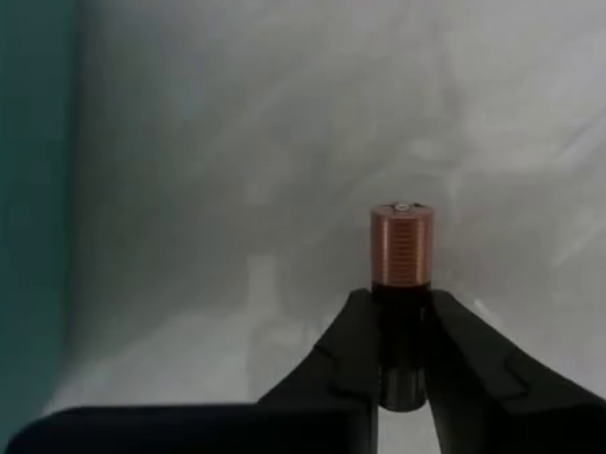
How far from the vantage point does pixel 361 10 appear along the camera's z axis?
0.100 meters

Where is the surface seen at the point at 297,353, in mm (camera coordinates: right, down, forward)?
(-1, 34, 119)

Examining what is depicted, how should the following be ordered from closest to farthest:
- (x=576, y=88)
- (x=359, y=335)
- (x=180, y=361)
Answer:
(x=359, y=335) → (x=576, y=88) → (x=180, y=361)

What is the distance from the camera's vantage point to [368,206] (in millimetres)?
109

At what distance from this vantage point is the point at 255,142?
0.108 metres

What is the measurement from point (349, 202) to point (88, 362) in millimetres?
82

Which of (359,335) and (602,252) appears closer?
(359,335)

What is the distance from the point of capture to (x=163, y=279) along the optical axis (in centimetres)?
11.8

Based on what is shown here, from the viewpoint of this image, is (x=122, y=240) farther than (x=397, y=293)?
Yes

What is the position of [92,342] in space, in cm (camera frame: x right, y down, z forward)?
(-5.5, 3.1, 12.3)

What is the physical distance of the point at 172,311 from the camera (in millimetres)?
119

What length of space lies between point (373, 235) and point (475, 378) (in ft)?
0.123

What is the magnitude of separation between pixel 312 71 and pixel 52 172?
2.53 inches

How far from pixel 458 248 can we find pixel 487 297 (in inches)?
0.63

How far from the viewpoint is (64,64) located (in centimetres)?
10.5

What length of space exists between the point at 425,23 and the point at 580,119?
45 mm

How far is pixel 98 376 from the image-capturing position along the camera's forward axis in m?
0.125

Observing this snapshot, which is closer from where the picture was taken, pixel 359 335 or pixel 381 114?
pixel 359 335

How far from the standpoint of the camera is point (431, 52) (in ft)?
0.329

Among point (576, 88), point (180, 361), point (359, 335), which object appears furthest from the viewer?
point (180, 361)

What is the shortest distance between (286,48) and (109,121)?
0.045 meters

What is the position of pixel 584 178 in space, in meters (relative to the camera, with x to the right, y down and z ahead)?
(0.071, -0.012, 0.103)

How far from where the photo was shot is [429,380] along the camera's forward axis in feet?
0.291
